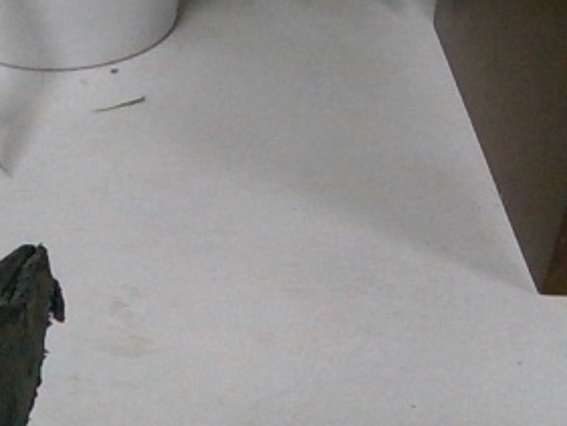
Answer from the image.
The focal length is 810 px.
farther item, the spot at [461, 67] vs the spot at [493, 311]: spot at [461, 67]
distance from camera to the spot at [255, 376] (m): 0.311
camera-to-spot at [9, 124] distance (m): 0.429
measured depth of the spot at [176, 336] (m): 0.324
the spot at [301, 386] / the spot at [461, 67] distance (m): 0.239
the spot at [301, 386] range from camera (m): 0.308
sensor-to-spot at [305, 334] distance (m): 0.327
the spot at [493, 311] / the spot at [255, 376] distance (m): 0.103
